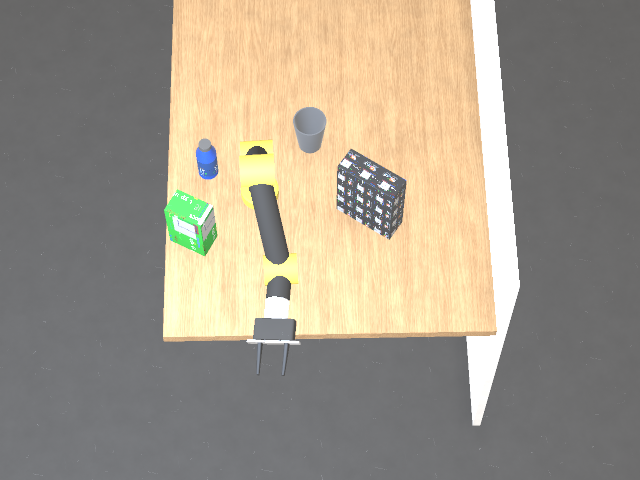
### If you stretched a string from the cup at (309, 128) straight to the box at (191, 222), how long would it be? Tell me briefly.
The distance from the cup at (309, 128) to the box at (191, 222) is 0.44 meters.

### If you stretched a string from the surface at (174, 226) straight to the bottle at (206, 159), how long would it be? Tell me briefly.
The distance from the surface at (174, 226) to the bottle at (206, 159) is 0.19 meters.

### If you stretched a string from the surface at (261, 170) straight to the surface at (354, 163), how long would it be? Tell me briefly.
The distance from the surface at (261, 170) to the surface at (354, 163) is 0.27 meters.

